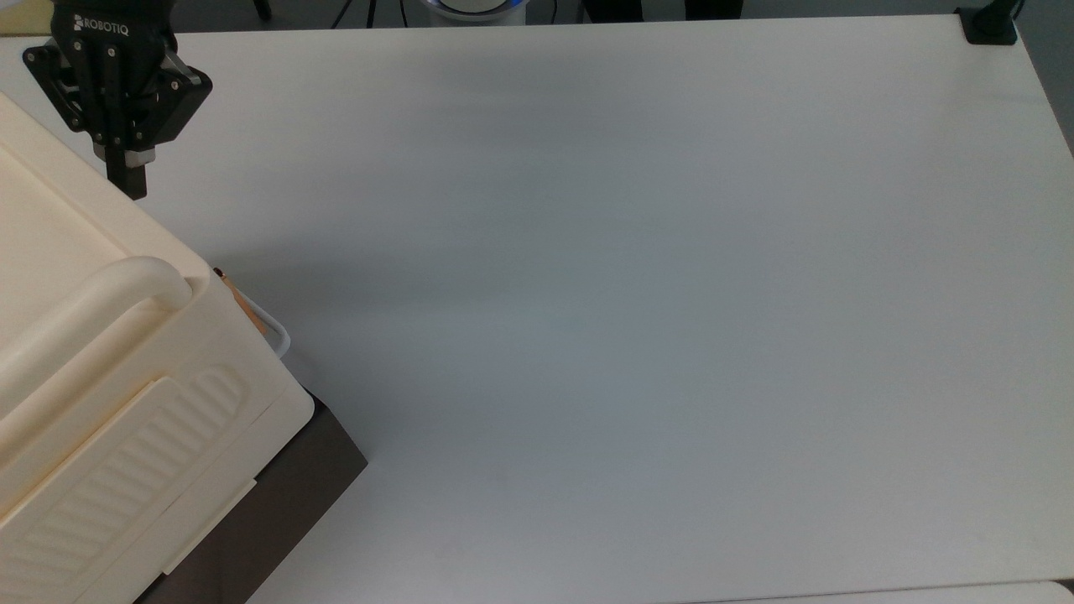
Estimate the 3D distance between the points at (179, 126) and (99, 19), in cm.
7.5
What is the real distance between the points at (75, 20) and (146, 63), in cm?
5.4
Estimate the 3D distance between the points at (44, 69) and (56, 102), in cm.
2.2
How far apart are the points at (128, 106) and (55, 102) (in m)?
0.056
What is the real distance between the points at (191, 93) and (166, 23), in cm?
4.4
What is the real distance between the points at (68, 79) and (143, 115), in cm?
5.2
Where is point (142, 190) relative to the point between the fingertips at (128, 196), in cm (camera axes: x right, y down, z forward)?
1.3, -0.4, -0.7
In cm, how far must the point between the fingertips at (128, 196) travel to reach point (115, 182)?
1.6
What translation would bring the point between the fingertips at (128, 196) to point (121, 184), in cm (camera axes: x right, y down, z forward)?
0.4, -0.6, -1.6
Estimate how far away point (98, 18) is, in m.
0.464
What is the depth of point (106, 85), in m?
0.474
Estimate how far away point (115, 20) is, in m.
0.461
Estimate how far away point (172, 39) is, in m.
0.474
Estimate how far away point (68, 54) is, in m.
0.470
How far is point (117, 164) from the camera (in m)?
0.502
